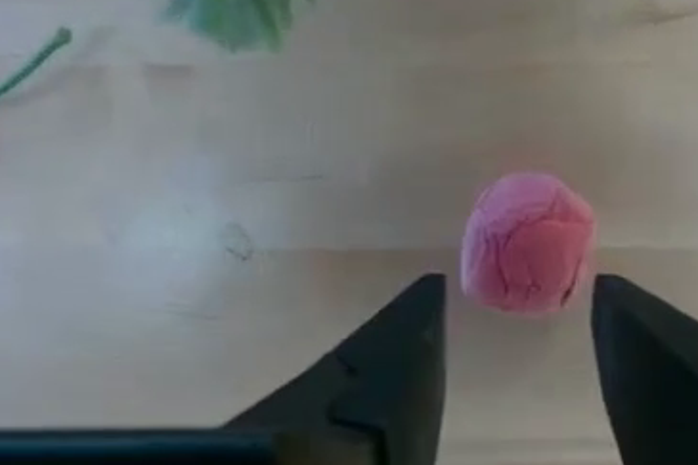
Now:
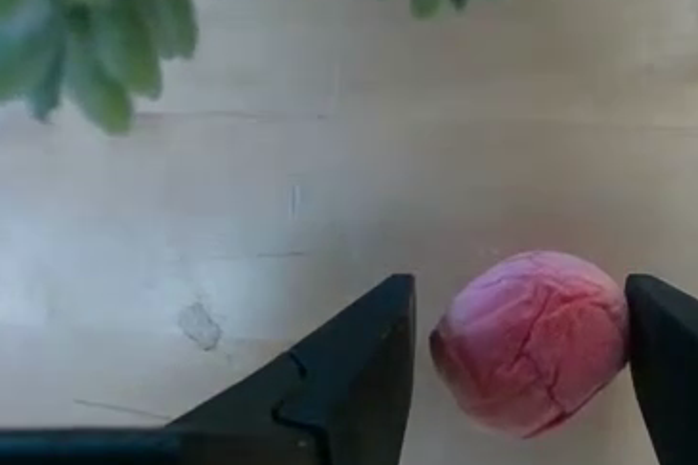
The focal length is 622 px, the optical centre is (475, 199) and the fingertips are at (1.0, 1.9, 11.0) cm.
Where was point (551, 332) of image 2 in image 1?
[540, 250]
